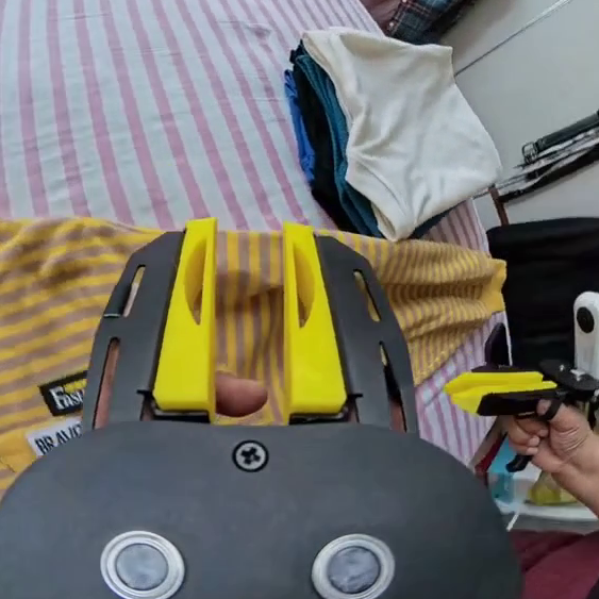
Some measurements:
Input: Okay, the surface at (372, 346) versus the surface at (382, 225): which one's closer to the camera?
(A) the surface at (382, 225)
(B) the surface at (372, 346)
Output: (B) the surface at (372, 346)
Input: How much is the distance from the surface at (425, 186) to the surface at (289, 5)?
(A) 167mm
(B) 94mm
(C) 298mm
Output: (C) 298mm
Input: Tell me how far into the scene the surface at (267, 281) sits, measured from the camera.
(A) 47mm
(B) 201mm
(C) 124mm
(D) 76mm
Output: (B) 201mm
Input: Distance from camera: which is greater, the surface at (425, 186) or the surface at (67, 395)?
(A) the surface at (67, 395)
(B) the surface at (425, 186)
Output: (B) the surface at (425, 186)
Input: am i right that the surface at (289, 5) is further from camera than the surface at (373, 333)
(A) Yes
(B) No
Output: (A) Yes
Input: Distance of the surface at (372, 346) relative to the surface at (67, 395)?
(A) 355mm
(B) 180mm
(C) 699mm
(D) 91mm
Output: (B) 180mm
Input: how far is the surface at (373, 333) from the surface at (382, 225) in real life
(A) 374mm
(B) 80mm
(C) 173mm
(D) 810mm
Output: (C) 173mm
